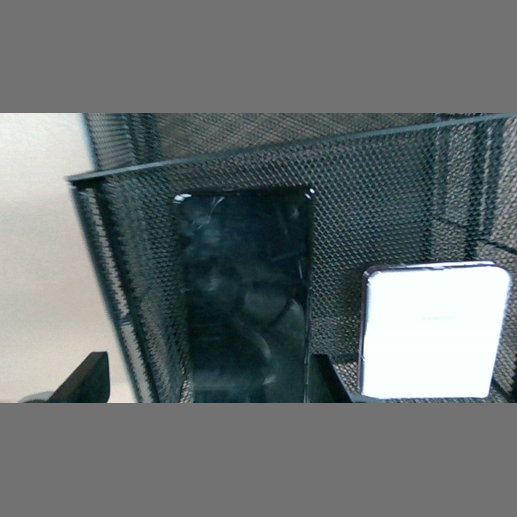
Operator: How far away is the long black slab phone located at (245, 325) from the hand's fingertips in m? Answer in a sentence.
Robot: The Euclidean distance from the gripper fingertips to the long black slab phone located at (245, 325) is 0.039 metres.
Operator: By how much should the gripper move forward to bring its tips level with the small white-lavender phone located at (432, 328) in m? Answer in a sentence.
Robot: For the fingertips to be even with the small white-lavender phone located at (432, 328), the arm must advance 0.026 metres.
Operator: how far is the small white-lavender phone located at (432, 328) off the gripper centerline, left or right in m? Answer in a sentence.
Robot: Laterally, the small white-lavender phone located at (432, 328) lies away from the gripper tips by 0.122 metres to the right.
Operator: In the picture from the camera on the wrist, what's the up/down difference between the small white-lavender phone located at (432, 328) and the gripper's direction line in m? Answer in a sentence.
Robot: Seen from the wrist camera, the small white-lavender phone located at (432, 328) sits off the gripper axis vertically, at 0.006 metres up.
